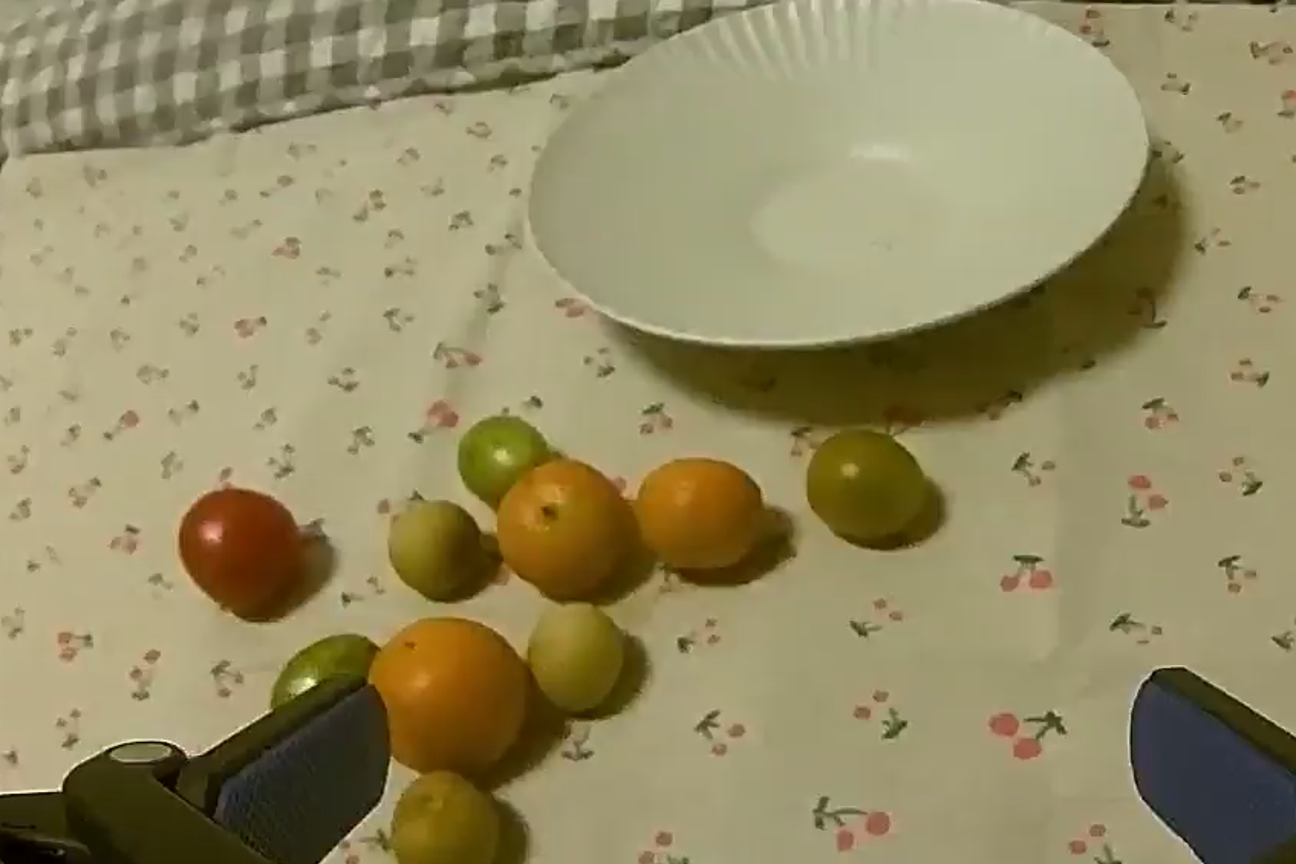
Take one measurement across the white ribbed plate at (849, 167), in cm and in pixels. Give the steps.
True size ≈ 21.1 cm
Opposite edges: (530, 219), (1143, 121)
Size in the image = sqrt((1143 - 530)^2 + (219 - 121)^2) = 621 px
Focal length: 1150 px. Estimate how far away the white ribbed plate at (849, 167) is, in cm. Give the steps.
Depth = focal length * true size / size in the image = 1150 * 21.1 / 621 = 39.1 cm
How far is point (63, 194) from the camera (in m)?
0.563
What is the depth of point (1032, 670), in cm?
27.3
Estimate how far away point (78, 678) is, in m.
0.323
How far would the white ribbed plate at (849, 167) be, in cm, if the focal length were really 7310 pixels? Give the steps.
Depth = focal length * true size / size in the image = 7310 * 21.1 / 621 = 248.4 cm
